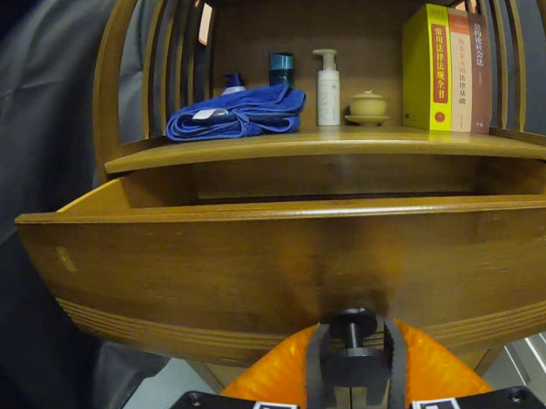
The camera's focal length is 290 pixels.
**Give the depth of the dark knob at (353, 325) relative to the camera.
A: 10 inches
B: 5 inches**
B

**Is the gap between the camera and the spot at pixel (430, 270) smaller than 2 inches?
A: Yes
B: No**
B

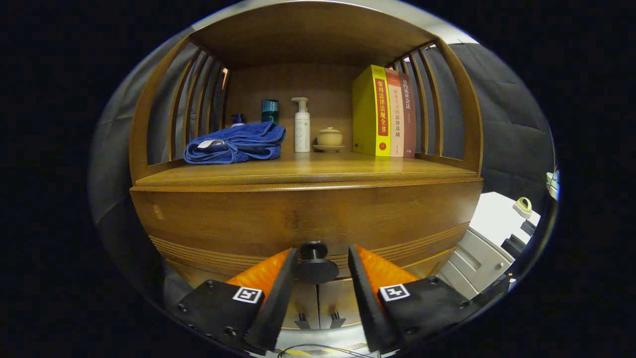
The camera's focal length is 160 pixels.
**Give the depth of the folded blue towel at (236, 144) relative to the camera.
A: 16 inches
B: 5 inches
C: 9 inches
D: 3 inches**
C

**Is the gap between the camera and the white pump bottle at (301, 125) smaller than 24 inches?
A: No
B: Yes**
B

